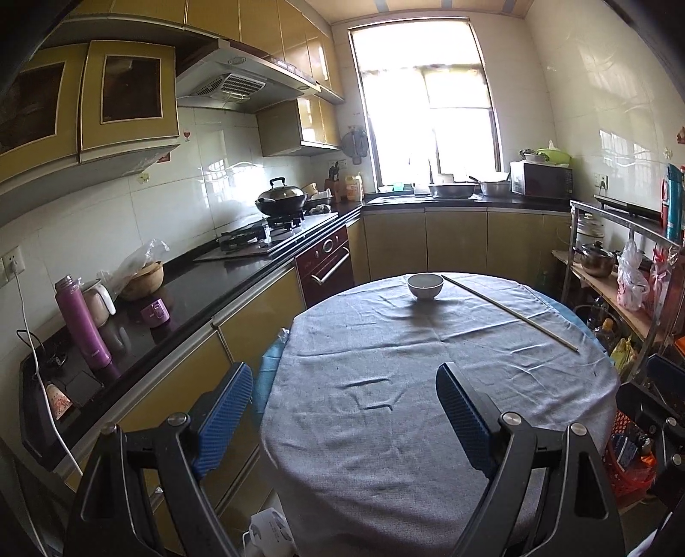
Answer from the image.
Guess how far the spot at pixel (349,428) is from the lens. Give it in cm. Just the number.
41.1
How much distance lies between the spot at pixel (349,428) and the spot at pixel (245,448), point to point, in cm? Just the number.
48.0
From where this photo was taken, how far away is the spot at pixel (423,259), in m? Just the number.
1.727
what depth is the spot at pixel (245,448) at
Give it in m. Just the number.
0.679
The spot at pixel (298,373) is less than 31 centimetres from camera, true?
No
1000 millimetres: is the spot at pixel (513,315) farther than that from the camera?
No
